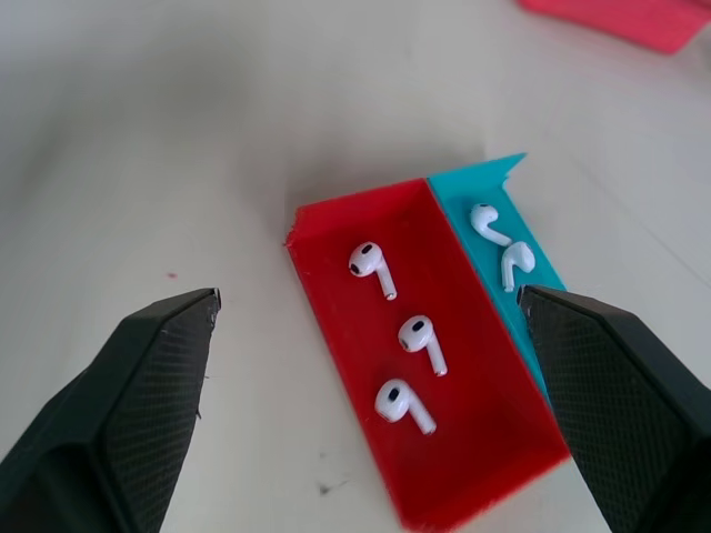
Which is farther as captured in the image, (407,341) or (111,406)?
(407,341)

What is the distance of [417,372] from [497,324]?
0.165 feet

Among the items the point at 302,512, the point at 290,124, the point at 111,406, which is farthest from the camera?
the point at 290,124

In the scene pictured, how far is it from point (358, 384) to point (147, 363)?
0.575 ft

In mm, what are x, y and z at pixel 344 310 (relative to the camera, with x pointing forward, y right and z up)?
(246, -2, -25)

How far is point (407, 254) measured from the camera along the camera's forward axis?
0.269m

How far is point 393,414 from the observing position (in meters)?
0.221

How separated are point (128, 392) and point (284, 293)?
19.0cm

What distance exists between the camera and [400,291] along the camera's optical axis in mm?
258

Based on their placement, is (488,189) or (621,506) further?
(488,189)

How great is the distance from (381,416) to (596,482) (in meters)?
0.162

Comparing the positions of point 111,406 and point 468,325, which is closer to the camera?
point 111,406

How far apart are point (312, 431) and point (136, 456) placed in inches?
6.71

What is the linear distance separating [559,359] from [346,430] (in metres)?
0.163

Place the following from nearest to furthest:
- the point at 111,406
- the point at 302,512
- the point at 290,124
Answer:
the point at 111,406, the point at 302,512, the point at 290,124

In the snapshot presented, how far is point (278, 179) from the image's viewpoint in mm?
276

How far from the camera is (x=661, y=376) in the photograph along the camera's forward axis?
0.062 metres

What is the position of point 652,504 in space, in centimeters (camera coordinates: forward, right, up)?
(6.1, 4.3, -3.4)

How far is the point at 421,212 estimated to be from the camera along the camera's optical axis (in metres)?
0.259

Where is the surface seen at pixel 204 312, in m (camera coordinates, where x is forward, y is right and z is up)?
(0.095, -0.031, -0.010)

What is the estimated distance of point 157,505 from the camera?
7.0 centimetres

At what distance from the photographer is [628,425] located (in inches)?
2.58

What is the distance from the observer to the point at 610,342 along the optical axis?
70 millimetres
